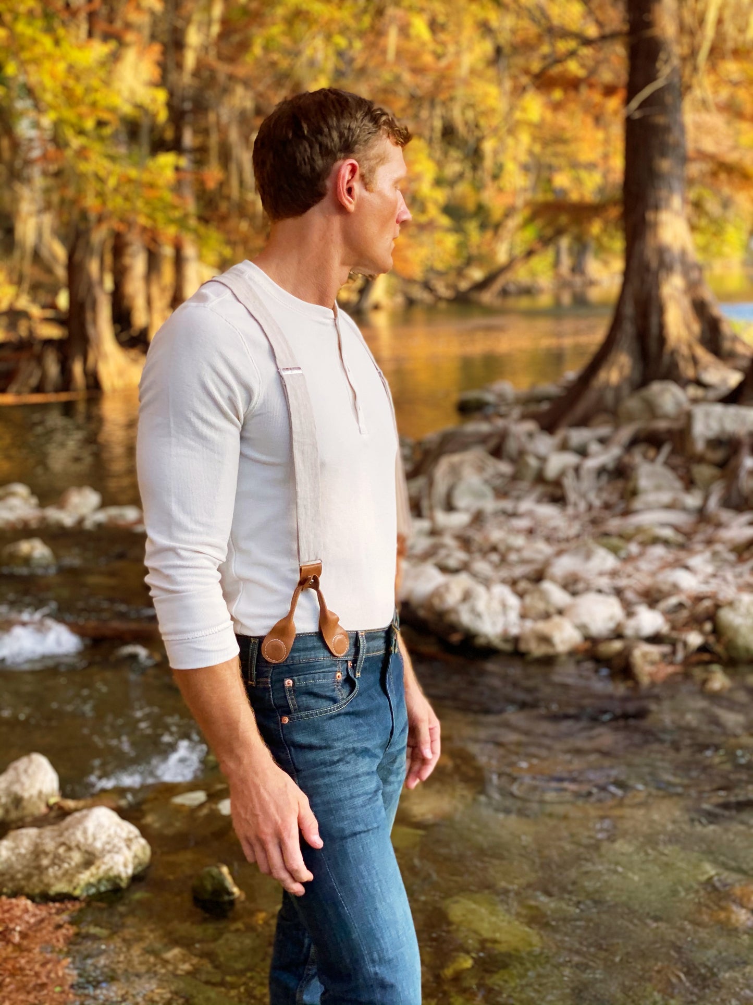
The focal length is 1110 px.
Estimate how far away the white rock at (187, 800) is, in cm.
378.7
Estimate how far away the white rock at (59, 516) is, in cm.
850.0
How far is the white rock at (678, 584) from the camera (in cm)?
567.6
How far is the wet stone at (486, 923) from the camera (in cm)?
298.0
